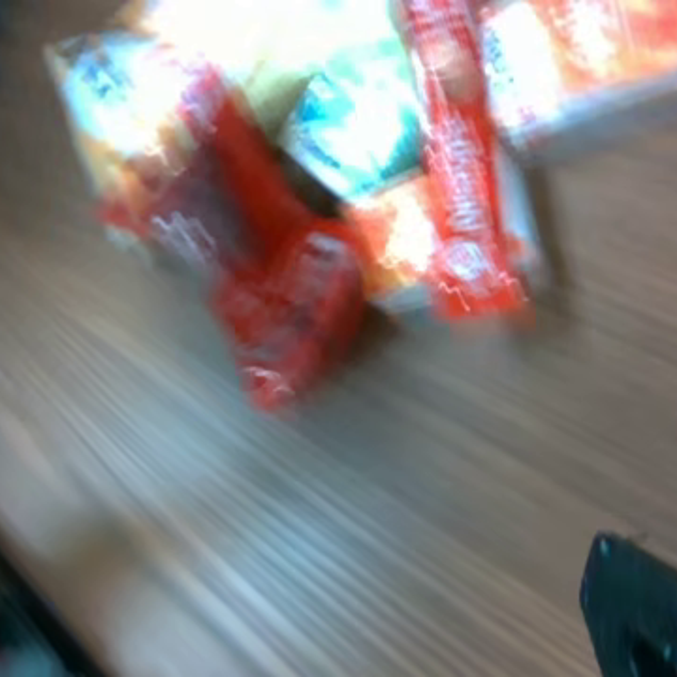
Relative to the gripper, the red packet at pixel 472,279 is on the right.
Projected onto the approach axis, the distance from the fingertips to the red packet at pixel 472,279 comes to 16.5 centimeters.
